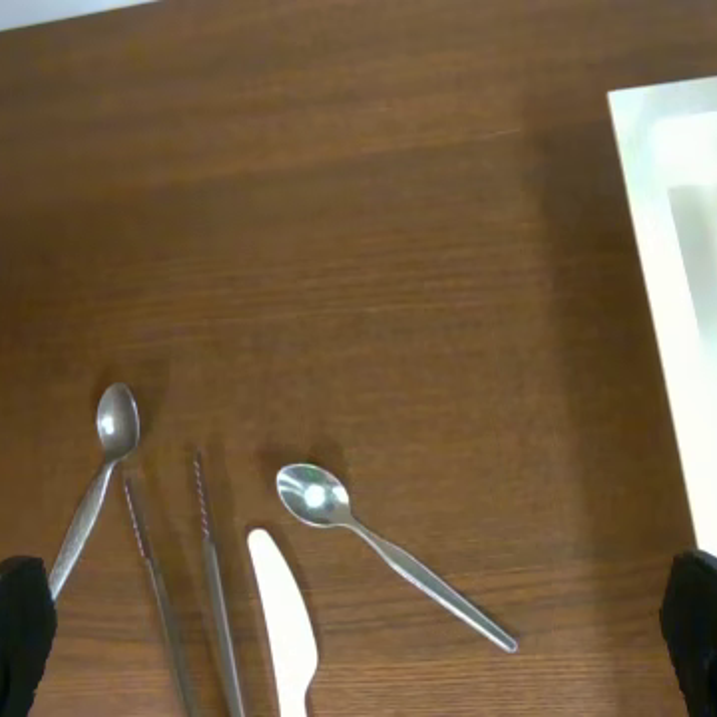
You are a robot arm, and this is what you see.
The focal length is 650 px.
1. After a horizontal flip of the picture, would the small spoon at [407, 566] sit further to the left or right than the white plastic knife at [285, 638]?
Left
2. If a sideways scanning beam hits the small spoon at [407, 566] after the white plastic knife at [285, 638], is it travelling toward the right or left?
Right
